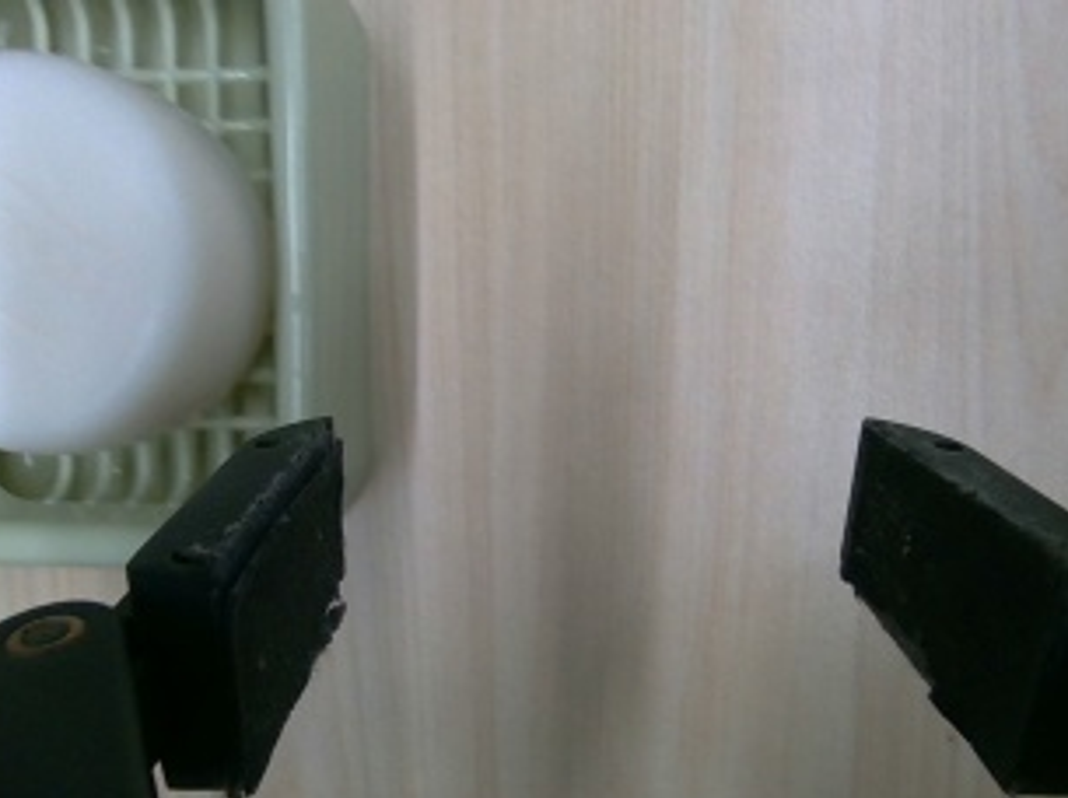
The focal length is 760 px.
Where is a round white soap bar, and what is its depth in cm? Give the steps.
Position in the image: (47, 239)
Endpoints: (45, 57), (45, 449)
Span in pixels = 449 − 57 = 392 px
Physical span ≈ 6.1 cm
Depth = focal length × physical span / span in pixels = 760 × 6.1 / 392 = 11.8 cm
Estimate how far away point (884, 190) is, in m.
0.16
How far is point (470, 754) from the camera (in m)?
0.18
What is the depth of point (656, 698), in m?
0.18
